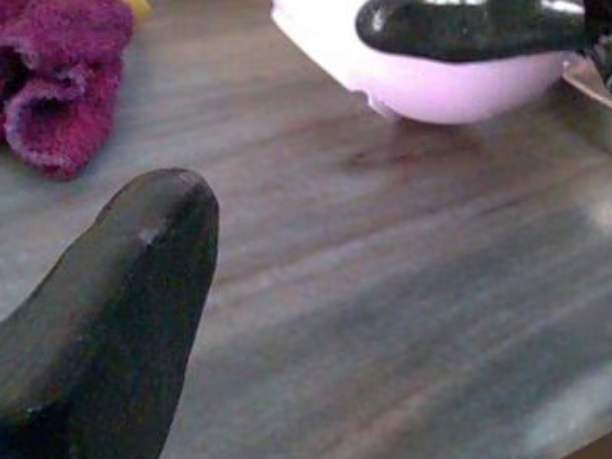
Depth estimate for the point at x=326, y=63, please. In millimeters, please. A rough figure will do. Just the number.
216

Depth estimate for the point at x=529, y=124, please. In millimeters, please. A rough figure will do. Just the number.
268

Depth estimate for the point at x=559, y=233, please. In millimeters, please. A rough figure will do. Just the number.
209

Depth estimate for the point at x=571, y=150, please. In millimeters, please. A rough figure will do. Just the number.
254

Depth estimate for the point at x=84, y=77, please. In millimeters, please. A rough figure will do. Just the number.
222

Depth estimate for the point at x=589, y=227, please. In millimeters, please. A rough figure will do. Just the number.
213

